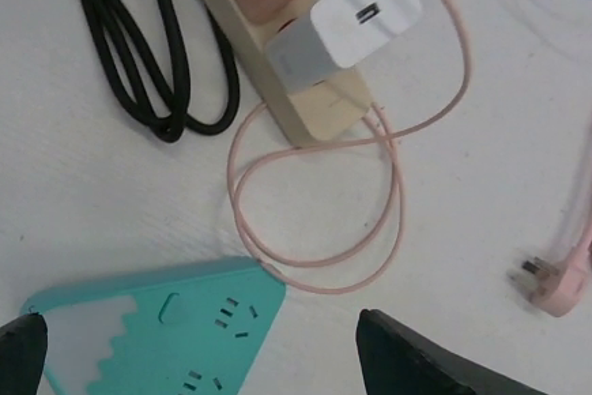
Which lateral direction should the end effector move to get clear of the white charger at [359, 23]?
Left.
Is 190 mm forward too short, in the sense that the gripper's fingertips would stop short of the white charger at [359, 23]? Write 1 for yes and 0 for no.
0
